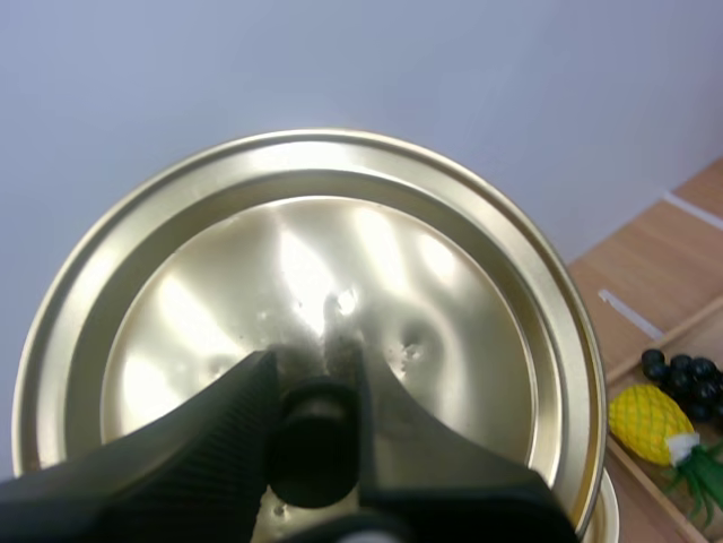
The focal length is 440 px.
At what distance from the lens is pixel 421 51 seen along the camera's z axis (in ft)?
1.05

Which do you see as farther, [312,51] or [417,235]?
[312,51]

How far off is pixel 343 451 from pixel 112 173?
256mm

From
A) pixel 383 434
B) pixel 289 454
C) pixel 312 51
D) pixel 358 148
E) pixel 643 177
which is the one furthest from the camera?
pixel 643 177

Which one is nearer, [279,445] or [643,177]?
[279,445]

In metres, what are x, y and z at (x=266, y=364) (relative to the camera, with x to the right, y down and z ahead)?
(-0.028, 0.026, 0.119)

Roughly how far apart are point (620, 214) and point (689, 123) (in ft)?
0.41

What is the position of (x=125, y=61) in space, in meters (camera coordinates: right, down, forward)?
(-0.139, -0.119, 0.248)

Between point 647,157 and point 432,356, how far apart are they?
51.0 centimetres

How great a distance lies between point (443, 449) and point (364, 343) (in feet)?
0.24

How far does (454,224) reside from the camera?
139mm

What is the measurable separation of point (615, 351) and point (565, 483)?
41.8cm

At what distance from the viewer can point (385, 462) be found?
0.202ft

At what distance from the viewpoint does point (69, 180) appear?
10.70 inches

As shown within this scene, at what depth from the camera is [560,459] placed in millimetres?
136

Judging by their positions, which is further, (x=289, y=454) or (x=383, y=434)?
(x=289, y=454)

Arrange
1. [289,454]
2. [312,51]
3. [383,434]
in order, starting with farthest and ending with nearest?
[312,51] → [289,454] → [383,434]

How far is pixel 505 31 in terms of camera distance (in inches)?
13.36

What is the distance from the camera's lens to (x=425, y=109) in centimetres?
35.0

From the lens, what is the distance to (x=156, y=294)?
14.1 cm

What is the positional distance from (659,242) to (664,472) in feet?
0.95

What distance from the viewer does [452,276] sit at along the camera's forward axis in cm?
14.3

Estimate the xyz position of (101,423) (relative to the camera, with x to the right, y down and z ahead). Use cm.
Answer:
(-8.5, 4.8, 13.7)
